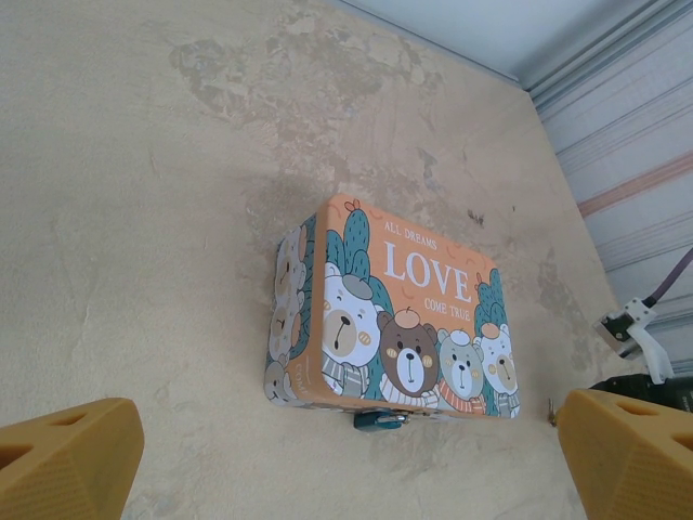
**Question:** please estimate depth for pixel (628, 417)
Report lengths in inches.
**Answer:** Approximately 3.0 in.

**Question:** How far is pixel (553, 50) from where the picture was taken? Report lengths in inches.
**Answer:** Approximately 31.4 in.

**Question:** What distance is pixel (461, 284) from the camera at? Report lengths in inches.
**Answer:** Approximately 12.5 in.

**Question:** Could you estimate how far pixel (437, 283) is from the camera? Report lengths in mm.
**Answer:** Approximately 302 mm.

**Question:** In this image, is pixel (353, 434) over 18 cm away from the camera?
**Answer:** Yes.

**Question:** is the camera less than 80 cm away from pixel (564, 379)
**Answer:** Yes.

